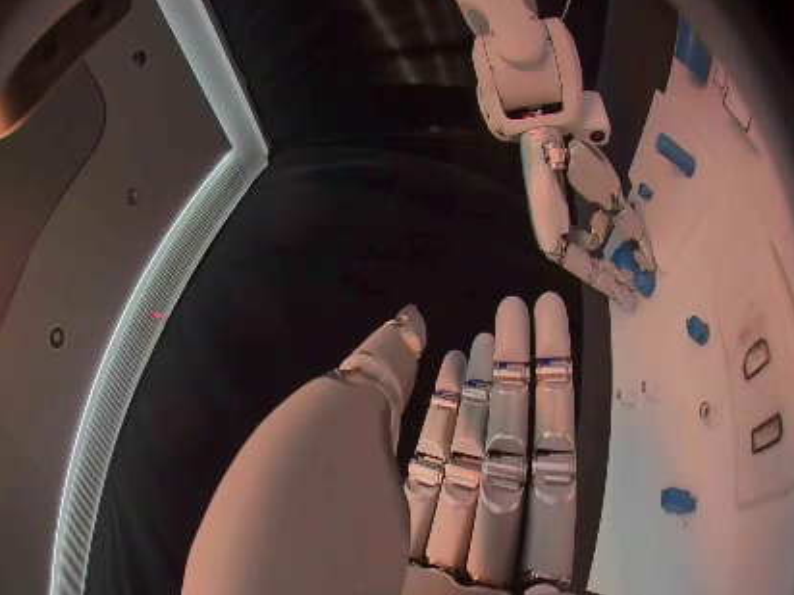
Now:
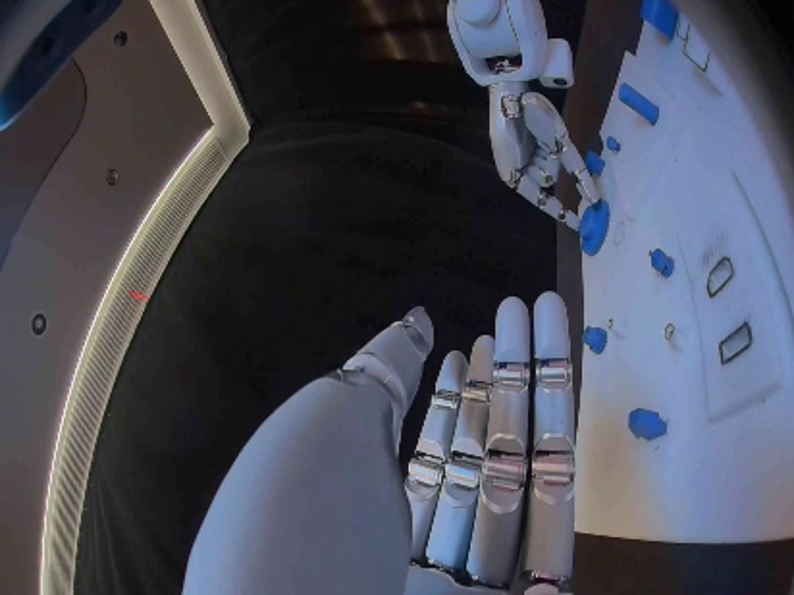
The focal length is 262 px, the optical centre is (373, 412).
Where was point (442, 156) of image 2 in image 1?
[459, 182]
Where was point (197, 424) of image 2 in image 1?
[212, 449]
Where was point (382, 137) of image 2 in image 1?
[400, 162]
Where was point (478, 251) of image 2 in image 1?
[497, 280]
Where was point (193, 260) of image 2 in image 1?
[211, 283]
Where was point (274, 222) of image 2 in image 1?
[292, 247]
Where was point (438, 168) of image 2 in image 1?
[456, 194]
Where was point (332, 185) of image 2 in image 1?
[350, 211]
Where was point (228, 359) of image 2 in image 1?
[244, 385]
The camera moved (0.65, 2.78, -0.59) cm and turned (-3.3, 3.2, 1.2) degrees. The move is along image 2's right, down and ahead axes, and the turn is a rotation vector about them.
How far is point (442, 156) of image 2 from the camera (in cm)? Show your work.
Match in image 1: (459, 182)
Lens distortion: too large to triangulate
Estimated depth: about 78.2 cm
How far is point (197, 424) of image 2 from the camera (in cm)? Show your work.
Match in image 1: (212, 449)
Lens distortion: too large to triangulate
Estimated depth: about 64.0 cm
